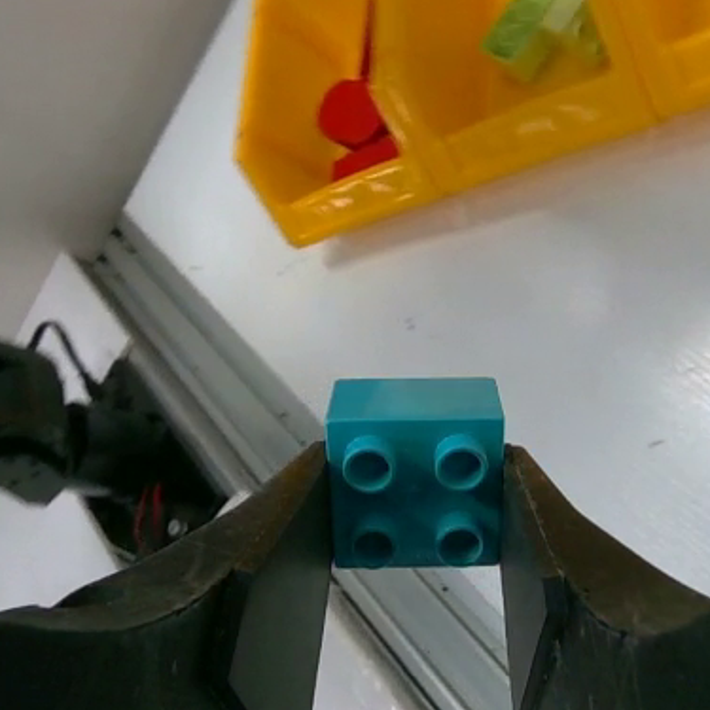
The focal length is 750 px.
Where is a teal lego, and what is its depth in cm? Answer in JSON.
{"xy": [415, 443], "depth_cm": 13.0}
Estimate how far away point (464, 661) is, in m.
0.362
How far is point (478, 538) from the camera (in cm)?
13.4
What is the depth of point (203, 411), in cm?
54.4
